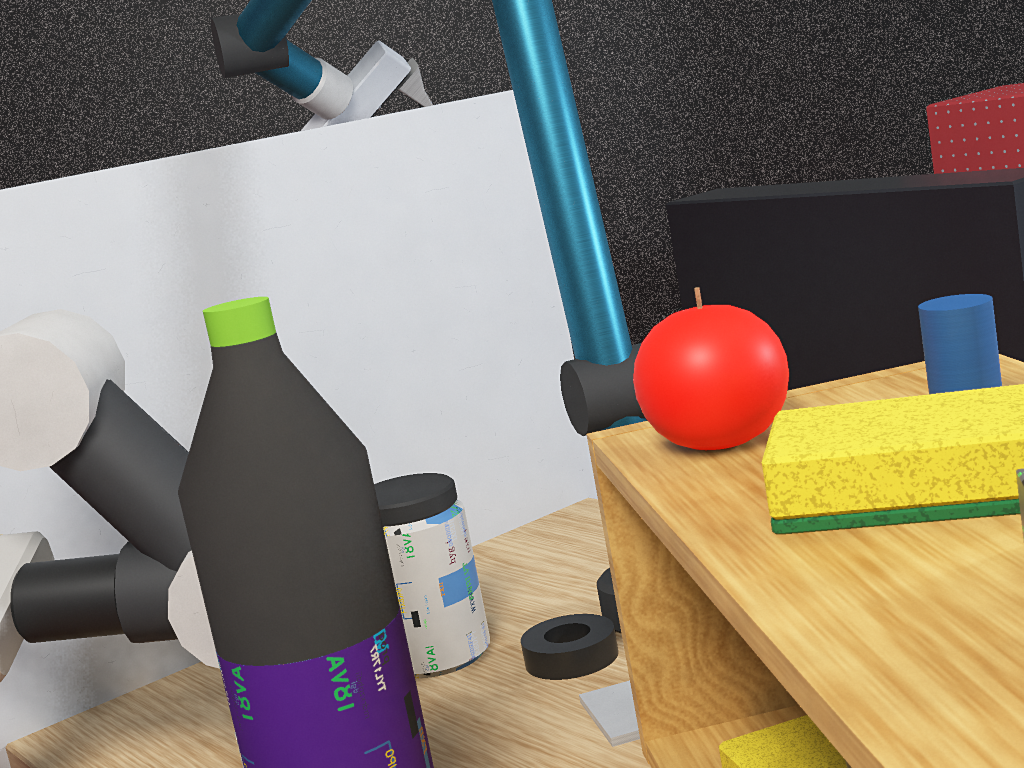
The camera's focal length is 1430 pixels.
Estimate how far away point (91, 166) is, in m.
3.265
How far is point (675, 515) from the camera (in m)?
0.620
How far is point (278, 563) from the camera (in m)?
0.623
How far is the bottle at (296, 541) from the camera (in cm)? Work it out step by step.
Actual span ~ 8.5 cm
Endpoints: (195, 563), (381, 523)
Apparent span = sqrt((381 - 195)**2 + (563 - 523)**2) = 190 px
Depth = focal length * actual span / apparent span = 1430 * 8.5 / 190 = 64.0 cm
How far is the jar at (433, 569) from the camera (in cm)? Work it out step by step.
Actual span ~ 13.8 cm
Endpoints: (414, 474), (455, 670)
Apparent span = sqrt((455 - 414)**2 + (670 - 474)**2) = 200 px
Depth = focal length * actual span / apparent span = 1430 * 13.8 / 200 = 98.7 cm
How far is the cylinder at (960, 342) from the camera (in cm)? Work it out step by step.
Actual span ~ 3.2 cm
Endpoints: (923, 347), (996, 338)
Apparent span = sqrt((996 - 923)**2 + (347 - 338)**2) = 74 px
Depth = focal length * actual span / apparent span = 1430 * 3.2 / 74 = 61.8 cm
